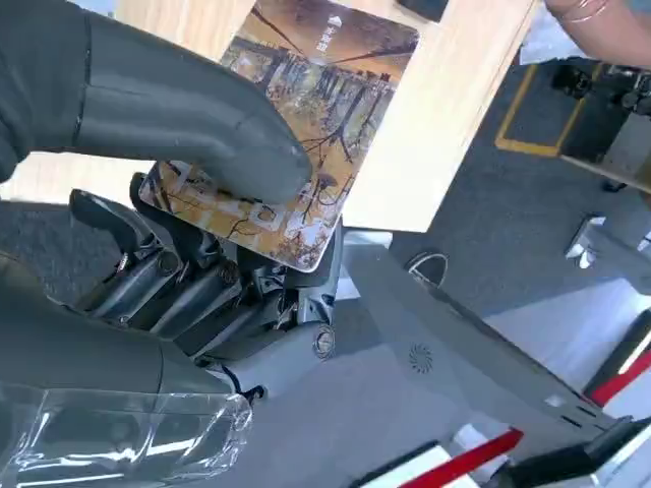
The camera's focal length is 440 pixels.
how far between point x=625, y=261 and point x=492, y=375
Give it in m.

1.888

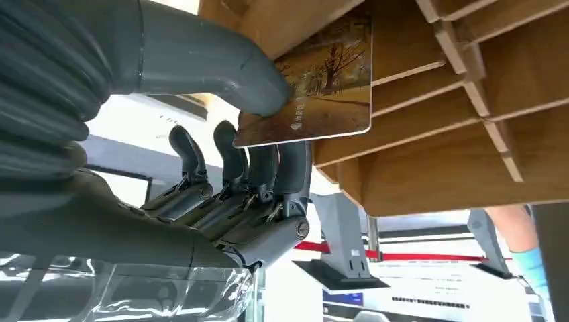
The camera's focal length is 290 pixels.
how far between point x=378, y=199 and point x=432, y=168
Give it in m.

0.041

